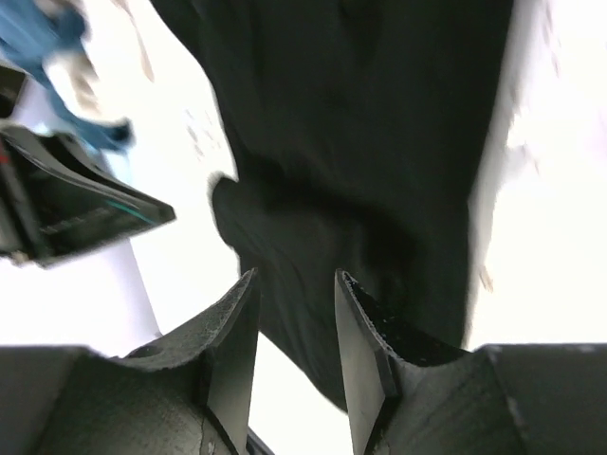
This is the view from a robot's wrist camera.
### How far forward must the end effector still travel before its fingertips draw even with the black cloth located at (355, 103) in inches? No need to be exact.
4

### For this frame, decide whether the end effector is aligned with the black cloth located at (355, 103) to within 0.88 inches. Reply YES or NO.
NO.

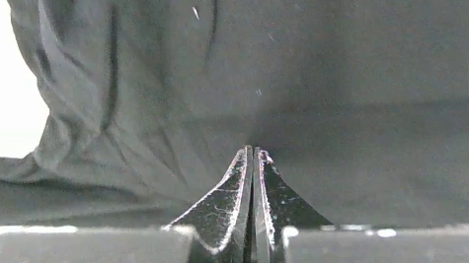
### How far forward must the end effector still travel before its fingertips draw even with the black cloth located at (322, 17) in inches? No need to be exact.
1

